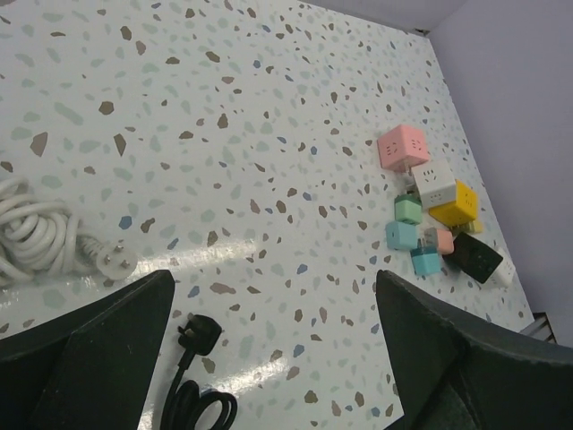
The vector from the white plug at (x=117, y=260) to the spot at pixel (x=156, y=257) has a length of 5.5cm.
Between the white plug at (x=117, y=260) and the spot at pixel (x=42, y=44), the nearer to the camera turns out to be the white plug at (x=117, y=260).
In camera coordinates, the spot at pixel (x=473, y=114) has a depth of 83.4cm.
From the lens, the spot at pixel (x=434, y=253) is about 58.5cm away.
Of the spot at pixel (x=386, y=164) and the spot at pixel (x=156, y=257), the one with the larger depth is the spot at pixel (x=386, y=164).
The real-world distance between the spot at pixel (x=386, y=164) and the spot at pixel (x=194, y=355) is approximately 43.9cm.
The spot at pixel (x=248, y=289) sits 41.9cm from the camera.
